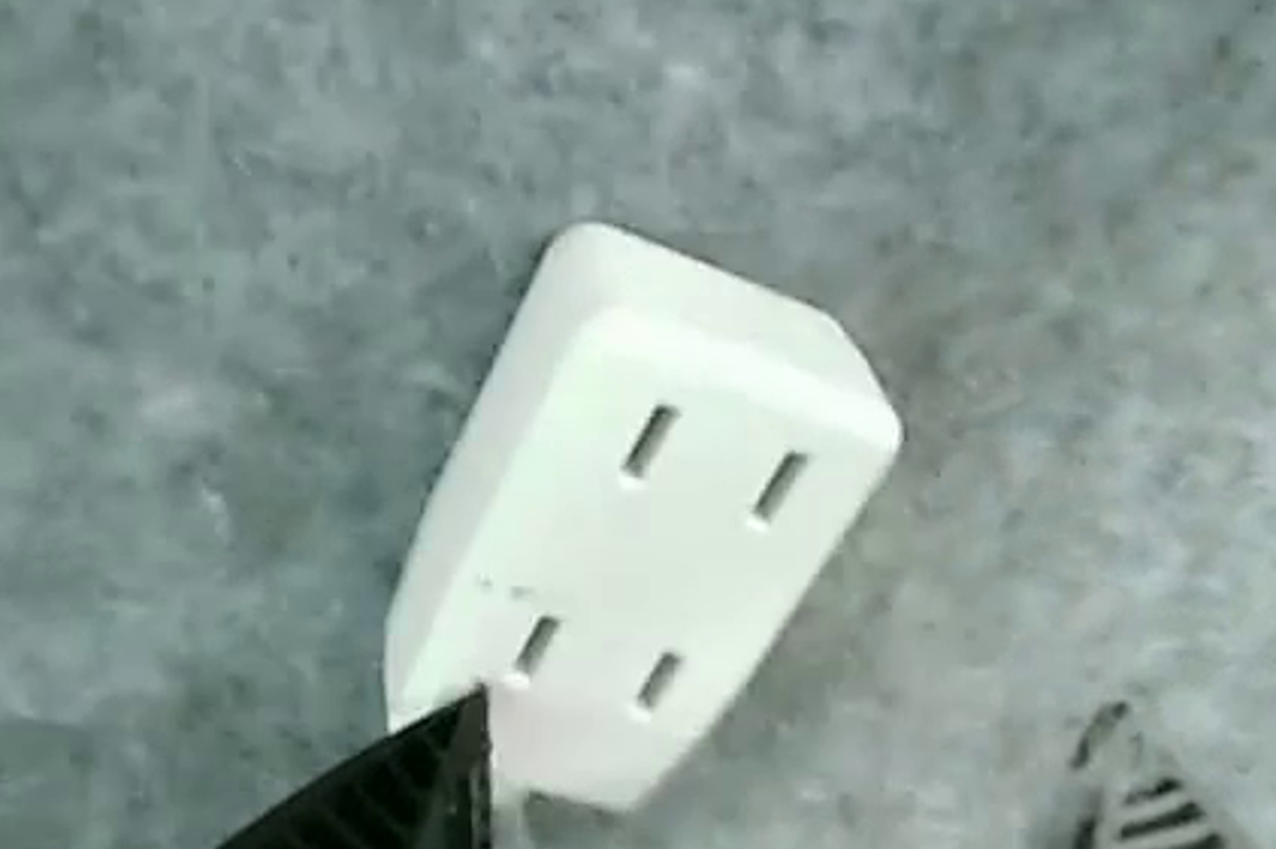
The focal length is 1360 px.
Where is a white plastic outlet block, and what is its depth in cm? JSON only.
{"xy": [645, 509], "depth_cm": 10.8}
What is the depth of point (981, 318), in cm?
12.7
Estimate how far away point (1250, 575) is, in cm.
14.8
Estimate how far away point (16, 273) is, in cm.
11.0
